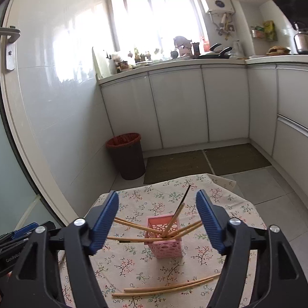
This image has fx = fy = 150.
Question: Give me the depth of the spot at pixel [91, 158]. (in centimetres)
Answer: The estimated depth of the spot at pixel [91, 158] from the camera is 86.6 cm.

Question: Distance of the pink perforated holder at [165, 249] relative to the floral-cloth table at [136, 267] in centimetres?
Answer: The 3D distance between the floral-cloth table at [136, 267] and the pink perforated holder at [165, 249] comes to 10.1 cm.

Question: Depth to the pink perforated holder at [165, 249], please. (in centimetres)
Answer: The scene depth at the pink perforated holder at [165, 249] is 27.9 cm.

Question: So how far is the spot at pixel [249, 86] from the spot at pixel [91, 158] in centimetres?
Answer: distance from the spot at pixel [249, 86] to the spot at pixel [91, 158] is roughly 131.5 cm

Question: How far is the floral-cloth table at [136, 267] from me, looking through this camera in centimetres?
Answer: The distance from the camera to the floral-cloth table at [136, 267] comes out to 28.7 cm.

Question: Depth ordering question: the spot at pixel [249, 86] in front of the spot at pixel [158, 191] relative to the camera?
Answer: No

